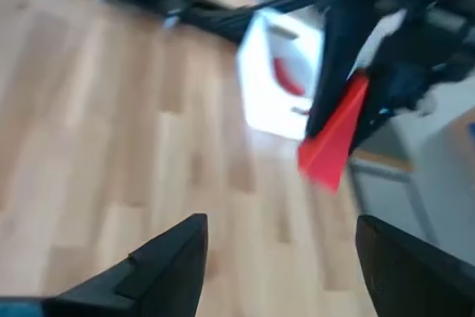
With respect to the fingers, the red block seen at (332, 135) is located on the right.
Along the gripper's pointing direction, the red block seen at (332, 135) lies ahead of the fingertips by 0.090 m.
